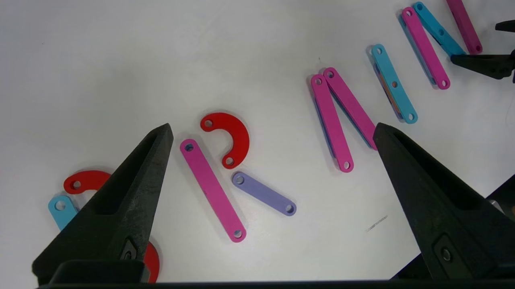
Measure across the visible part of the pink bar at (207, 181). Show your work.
Real size: about 13.1 cm
Edges: (184, 140), (241, 241)
Size in pixels = sqrt((241 - 184)^2 + (241 - 140)^2) = 116 px
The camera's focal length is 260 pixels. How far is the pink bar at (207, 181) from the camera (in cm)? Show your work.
Depth = focal length * real size / size in pixels = 260 * 13.1 / 116 = 29.4 cm
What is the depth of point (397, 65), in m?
0.368
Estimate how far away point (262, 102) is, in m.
0.321
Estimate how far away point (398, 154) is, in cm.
10.0
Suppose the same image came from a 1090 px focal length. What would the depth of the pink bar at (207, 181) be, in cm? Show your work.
Depth = focal length * real size / size in pixels = 1090 * 13.1 / 116 = 123.1 cm
